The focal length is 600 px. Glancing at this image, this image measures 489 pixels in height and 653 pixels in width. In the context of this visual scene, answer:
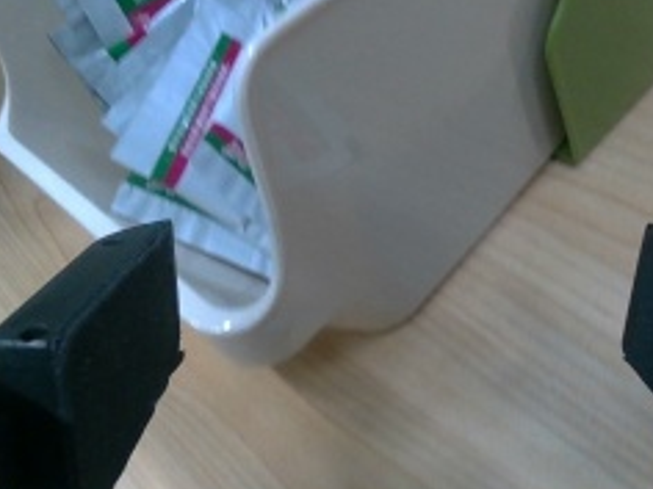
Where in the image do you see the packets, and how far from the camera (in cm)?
(175, 109), 16.4 cm

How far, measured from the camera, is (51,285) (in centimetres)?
7.5

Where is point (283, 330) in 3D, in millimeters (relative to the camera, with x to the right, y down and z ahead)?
(-9, 19, 132)

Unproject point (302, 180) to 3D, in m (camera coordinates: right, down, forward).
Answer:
(-0.004, -0.012, 0.112)

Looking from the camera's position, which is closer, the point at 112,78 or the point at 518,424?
the point at 518,424

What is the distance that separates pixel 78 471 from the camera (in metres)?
0.068

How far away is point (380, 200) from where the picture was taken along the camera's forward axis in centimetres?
13.7

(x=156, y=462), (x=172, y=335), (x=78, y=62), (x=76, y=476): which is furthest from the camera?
(x=78, y=62)

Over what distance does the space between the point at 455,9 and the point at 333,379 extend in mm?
106

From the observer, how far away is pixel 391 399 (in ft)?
0.556

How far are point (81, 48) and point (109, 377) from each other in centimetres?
15.0

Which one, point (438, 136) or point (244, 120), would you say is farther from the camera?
point (438, 136)

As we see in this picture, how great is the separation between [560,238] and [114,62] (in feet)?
0.495

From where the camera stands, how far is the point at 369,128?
0.121 meters

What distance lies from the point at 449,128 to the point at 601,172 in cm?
9.1

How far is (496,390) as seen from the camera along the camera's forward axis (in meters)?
0.165

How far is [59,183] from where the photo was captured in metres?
0.166

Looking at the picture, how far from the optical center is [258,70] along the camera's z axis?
91mm
